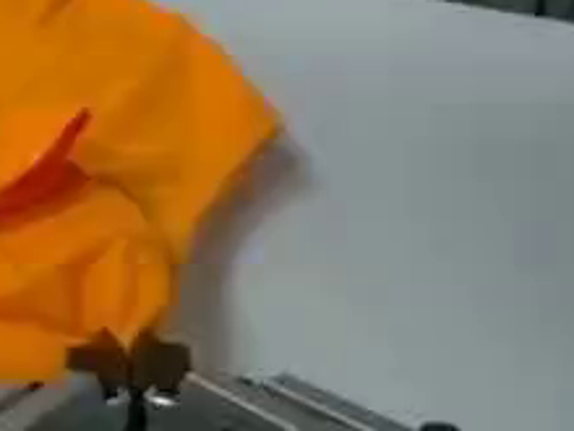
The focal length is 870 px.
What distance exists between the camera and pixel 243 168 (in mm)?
357

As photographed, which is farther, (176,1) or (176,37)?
(176,1)

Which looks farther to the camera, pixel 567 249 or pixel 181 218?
pixel 567 249

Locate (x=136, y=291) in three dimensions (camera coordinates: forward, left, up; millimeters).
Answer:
(267, 47, -24)

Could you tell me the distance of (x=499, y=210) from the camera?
38.4 centimetres

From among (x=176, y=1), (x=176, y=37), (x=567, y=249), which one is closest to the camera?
(x=567, y=249)

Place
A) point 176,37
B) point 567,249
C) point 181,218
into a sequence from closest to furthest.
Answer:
1. point 181,218
2. point 567,249
3. point 176,37

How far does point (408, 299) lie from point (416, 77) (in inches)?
7.99

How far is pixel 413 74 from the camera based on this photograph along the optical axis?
0.491m

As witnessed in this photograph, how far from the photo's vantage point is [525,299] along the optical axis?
333 mm

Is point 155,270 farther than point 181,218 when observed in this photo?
No

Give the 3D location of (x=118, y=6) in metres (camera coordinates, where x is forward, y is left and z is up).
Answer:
(0.467, 0.093, 0.115)

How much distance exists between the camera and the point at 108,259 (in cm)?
27.6

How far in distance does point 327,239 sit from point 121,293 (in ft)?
0.322

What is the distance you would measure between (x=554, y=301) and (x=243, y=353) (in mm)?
126

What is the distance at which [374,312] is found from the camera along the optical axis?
0.304 meters

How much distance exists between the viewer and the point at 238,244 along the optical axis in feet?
1.042

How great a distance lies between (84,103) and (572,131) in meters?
0.250

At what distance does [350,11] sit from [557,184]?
0.640ft

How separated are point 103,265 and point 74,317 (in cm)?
2.3

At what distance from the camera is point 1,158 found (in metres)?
0.306

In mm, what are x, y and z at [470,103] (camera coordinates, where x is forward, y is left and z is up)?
(472, -92, 58)

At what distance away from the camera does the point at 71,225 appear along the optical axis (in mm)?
294
